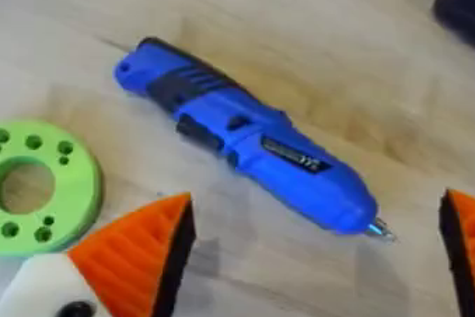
Give me the width of the blue screwdriver, please. [millimetres] Answer: 54 millimeters.
Compute the real length of the blue screwdriver. [millimetres] Answer: 220 millimeters.
What depth would a depth sensor at the camera report for the blue screwdriver (millimetres)? Answer: 347 millimeters.
